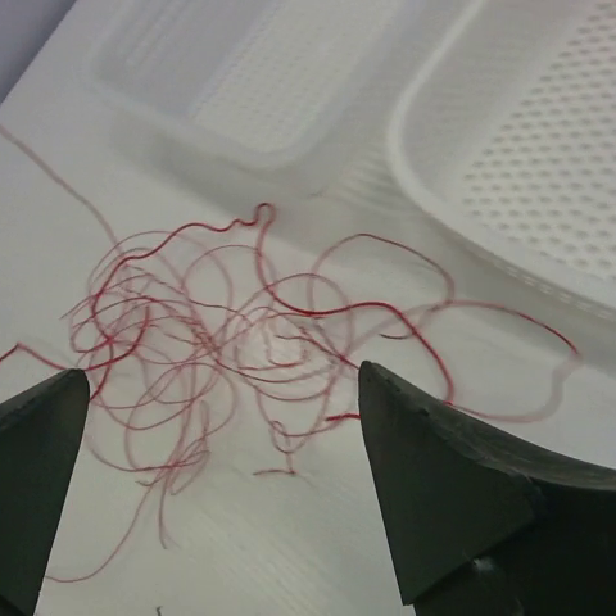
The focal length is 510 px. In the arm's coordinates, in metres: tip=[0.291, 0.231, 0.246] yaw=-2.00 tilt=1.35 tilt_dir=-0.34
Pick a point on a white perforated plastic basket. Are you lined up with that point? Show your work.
White perforated plastic basket: at (517, 131)
Going straight down, the gripper lands at: (358, 477)
Error right in the picture: about 0.146 m
Error up in the picture: about 0.233 m
Picture right, in the arm's axes = (cos(yaw), sin(yaw)) = (cos(-2.00), sin(-2.00)) = (-0.416, -0.909)
Picture up, in the arm's axes = (-sin(yaw), cos(yaw)) = (0.909, -0.416)
Move = error right * picture right + error up * picture up = 0.146 * (-0.416, -0.909) + 0.233 * (0.909, -0.416) = (0.151, -0.230) m
New position = tip + move = (0.291, 0.231) + (0.151, -0.230) = (0.442, 0.001) m
Length of the move = sqrt(0.151^2 + (-0.230)^2) = 0.275 m
Lined up (within 0.02 m)? 0.275 >= 0.02, so no
